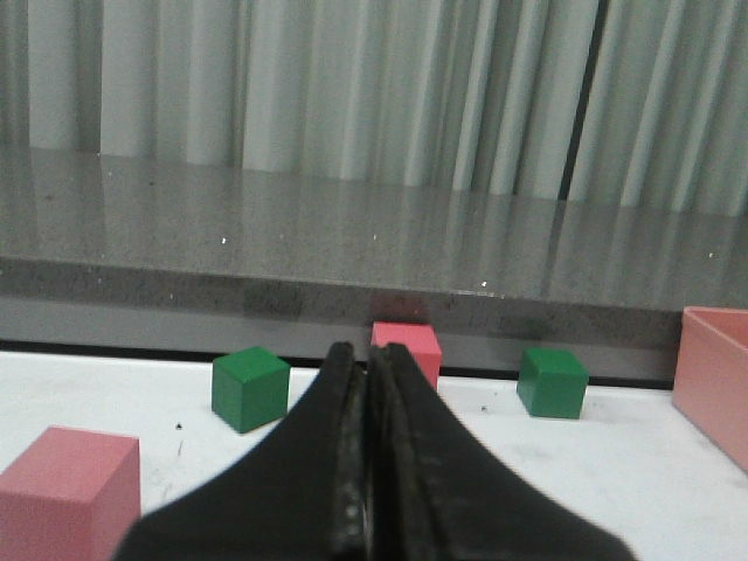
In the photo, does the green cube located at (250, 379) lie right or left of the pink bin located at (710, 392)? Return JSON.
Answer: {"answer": "left"}
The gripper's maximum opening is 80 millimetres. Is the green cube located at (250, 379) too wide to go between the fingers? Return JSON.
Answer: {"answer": false}
